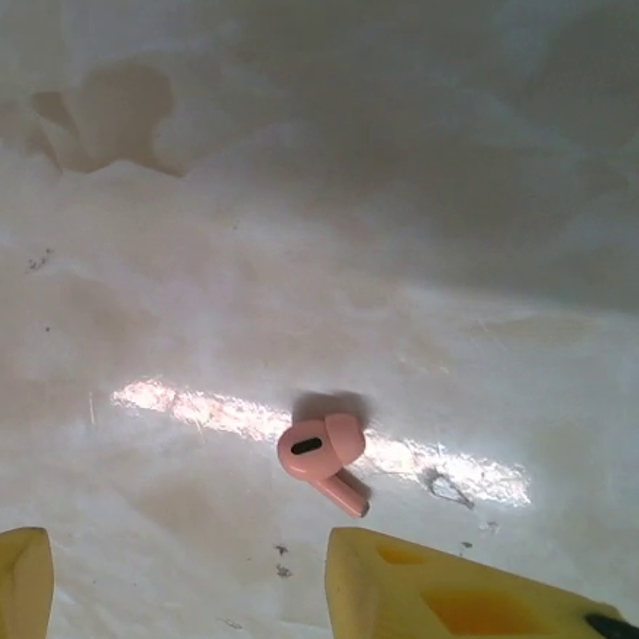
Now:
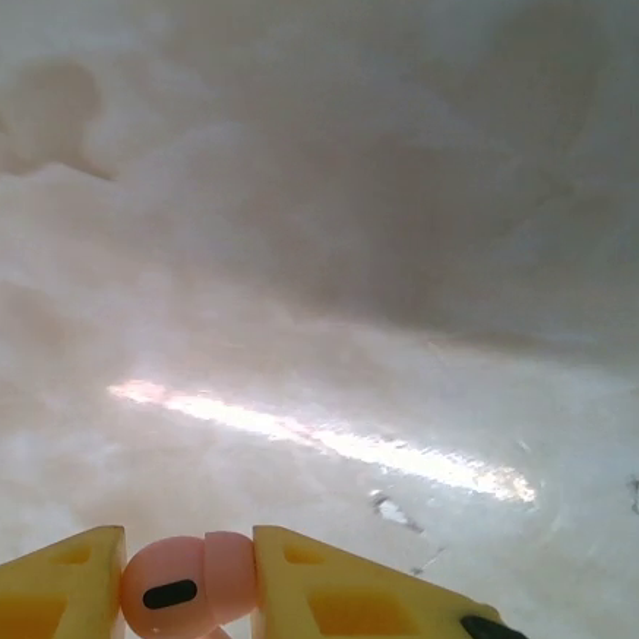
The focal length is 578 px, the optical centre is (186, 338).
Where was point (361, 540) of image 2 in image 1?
[414, 517]
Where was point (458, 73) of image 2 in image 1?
[520, 77]
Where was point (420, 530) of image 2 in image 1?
[471, 505]
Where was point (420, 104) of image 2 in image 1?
[483, 105]
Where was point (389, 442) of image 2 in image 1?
[444, 422]
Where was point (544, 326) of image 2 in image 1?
[595, 311]
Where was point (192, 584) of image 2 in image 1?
moved
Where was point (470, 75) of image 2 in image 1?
[531, 78]
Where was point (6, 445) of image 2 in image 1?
[61, 434]
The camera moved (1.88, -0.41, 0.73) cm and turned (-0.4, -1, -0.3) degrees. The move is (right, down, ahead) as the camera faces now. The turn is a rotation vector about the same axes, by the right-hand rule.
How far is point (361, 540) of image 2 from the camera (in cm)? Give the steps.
In image 1: (414, 517)
Lens distortion: small
With the camera's turn undone = (414, 517) rotated by (0.4, 1, 0.3) degrees = (424, 515)
Parallax in x = 424 - 361 = 63 px
Pixels from centre = 424 - 186 = 238 px
Depth = (focal length * move right - pixels from centre * move ahead) / parallax = (578 * 1.88 - 238 * 0.73) / 63 = (1086.64 - 173.74) / 63 = 912.9 / 63 = 14.5 cm
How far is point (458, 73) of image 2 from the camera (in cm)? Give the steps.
In image 1: (520, 77)
Lens distortion: small
With the camera's turn undone = (520, 77) rotated by (0.4, 1, 0.3) degrees = (536, 71)
Parallax in x = 536 - 458 = 78 px
Pixels from centre = 536 - 186 = 350 px
Depth = (focal length * move right - pixels from centre * move ahead) / parallax = (578 * 1.88 - 350 * 0.73) / 78 = (1086.64 - 255.5) / 78 = 831.14 / 78 = 10.7 cm
